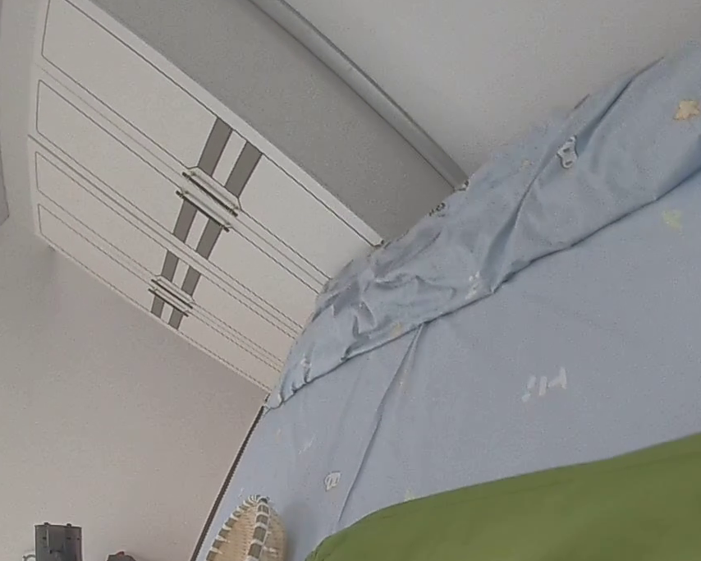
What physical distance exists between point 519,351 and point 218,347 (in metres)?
2.239

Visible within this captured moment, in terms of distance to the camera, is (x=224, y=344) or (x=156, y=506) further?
(x=156, y=506)

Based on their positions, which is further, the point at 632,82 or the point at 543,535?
the point at 632,82

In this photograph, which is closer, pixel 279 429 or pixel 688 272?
pixel 688 272

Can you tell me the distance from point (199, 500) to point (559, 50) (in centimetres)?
364.1

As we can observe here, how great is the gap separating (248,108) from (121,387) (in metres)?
2.557

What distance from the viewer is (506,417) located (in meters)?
0.373

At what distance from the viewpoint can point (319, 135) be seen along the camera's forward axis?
4.888ft

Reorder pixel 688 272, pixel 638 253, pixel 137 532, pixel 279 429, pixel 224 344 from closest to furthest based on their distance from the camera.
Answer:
pixel 688 272
pixel 638 253
pixel 279 429
pixel 224 344
pixel 137 532

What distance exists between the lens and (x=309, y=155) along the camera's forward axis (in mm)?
1423

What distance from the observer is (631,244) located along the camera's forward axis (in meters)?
0.395

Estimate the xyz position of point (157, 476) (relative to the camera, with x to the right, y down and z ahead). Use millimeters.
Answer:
(-1592, 1380, 3133)

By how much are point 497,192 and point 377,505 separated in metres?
0.514

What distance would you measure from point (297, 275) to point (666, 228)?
4.839 ft

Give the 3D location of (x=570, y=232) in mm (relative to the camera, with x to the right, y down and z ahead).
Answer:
(266, -73, 495)

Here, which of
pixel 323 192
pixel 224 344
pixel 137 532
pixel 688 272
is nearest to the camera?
pixel 688 272

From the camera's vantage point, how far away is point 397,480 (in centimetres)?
46.5

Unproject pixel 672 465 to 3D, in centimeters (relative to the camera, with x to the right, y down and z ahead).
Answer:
(19.5, 10.6, 19.2)

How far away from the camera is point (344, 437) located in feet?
2.264

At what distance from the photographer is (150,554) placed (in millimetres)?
2818

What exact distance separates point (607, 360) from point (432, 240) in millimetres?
570

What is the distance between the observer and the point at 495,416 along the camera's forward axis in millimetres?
388

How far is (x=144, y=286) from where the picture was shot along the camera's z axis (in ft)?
7.533
